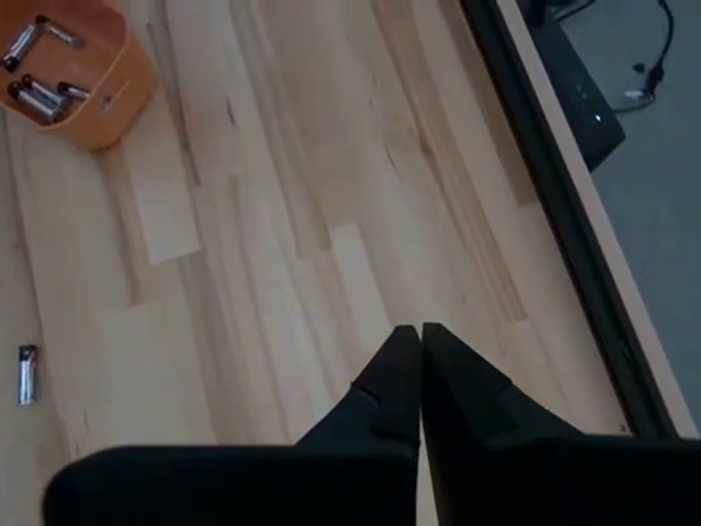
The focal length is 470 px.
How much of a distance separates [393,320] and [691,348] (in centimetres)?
110.4

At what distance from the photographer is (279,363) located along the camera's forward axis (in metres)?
0.344

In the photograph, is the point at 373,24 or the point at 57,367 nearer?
the point at 57,367

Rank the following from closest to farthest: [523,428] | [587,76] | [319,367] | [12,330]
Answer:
[523,428] → [319,367] → [12,330] → [587,76]

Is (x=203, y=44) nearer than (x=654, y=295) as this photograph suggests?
Yes

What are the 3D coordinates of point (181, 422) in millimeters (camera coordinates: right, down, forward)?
(-121, 115, 343)

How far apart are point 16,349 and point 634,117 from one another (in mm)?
1396

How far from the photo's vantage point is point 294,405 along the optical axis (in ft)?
1.108

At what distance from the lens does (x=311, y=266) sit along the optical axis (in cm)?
35.4

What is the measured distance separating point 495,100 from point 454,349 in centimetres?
32.1

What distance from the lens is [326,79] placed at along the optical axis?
0.380 meters

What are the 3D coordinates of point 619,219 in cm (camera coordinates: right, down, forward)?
(67.9, -10.8, 117.9)

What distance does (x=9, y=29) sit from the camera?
399mm

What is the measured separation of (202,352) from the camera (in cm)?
35.1

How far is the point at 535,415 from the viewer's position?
0.064m

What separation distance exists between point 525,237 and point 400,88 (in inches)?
5.90

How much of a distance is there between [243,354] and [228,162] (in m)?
0.148

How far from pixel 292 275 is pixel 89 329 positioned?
0.160 m

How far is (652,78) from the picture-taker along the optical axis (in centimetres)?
124.3

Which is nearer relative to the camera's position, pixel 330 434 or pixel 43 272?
pixel 330 434

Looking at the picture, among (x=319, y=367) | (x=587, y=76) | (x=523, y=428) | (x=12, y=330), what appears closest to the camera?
(x=523, y=428)

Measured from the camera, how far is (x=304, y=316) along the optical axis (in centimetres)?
34.8

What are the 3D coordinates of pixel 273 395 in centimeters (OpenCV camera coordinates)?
(-5.4, 9.4, 34.0)
